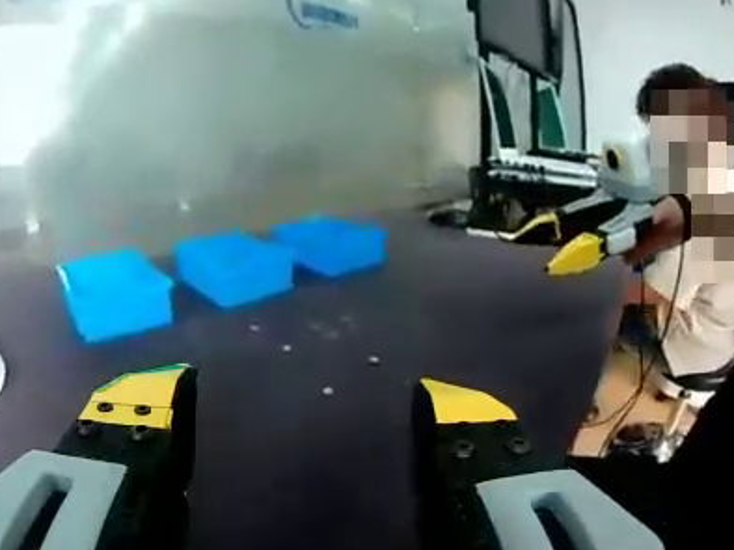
> Figure out whether the spot at pixel (x=436, y=222) or the spot at pixel (x=332, y=524) is nearer the camera.
The spot at pixel (x=332, y=524).
> hey which is further back, the spot at pixel (x=438, y=159) or the spot at pixel (x=196, y=343)
The spot at pixel (x=438, y=159).
> So is the spot at pixel (x=634, y=256) further from the camera than 200 millimeters, would you say? (yes/no)
Yes.
> depth check: the spot at pixel (x=384, y=304) beyond the spot at pixel (x=487, y=375)? (yes/no)
Yes.
